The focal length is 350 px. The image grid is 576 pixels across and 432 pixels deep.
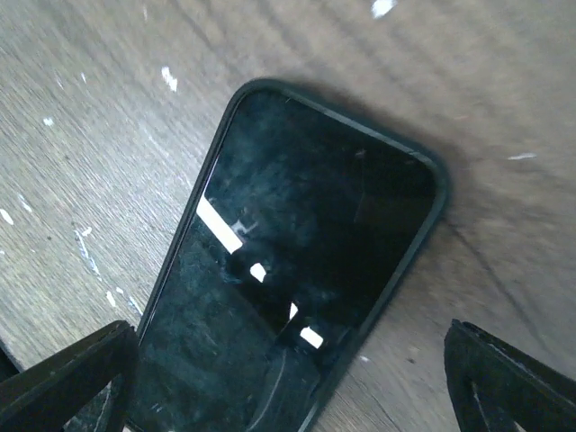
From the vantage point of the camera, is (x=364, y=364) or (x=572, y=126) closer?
(x=572, y=126)

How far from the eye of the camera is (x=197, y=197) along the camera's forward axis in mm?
127

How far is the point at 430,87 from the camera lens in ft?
0.356

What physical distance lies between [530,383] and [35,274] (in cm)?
18.9

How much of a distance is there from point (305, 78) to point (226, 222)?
0.184 feet

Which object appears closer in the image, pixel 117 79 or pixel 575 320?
pixel 575 320

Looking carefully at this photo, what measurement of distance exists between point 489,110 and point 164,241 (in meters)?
0.124

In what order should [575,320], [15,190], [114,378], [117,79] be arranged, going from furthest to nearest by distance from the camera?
[15,190] → [117,79] → [575,320] → [114,378]

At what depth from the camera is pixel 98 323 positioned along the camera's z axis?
0.157 meters

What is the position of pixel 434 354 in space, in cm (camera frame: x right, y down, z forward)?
(5.1, 4.8, 12.1)

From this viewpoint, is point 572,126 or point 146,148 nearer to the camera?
point 572,126

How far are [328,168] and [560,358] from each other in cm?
9.5

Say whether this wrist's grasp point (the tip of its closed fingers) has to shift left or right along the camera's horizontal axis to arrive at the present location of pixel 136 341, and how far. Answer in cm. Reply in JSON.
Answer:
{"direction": "left", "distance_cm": 4.3}

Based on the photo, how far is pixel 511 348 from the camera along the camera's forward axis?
0.074 meters

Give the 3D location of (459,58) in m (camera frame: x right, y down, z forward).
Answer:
(0.052, -0.048, 0.105)

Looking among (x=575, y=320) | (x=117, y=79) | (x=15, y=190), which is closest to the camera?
(x=575, y=320)

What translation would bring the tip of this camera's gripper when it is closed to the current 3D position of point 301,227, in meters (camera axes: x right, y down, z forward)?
(0.003, -0.031, 0.022)

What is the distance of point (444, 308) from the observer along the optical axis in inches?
4.62

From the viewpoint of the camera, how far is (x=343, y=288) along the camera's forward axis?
11.7cm

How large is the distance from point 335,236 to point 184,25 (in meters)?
0.093

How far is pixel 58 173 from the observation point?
0.150m

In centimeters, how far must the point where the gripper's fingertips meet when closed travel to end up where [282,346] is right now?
3.4

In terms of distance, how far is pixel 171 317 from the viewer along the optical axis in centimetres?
13.8

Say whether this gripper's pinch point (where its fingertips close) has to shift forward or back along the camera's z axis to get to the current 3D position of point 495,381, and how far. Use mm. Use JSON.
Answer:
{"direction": "back", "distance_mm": 23}

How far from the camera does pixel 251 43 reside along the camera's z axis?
12.1 centimetres

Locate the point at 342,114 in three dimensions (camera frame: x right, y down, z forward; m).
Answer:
(0.017, -0.032, 0.109)

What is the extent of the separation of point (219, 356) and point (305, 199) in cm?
7.0
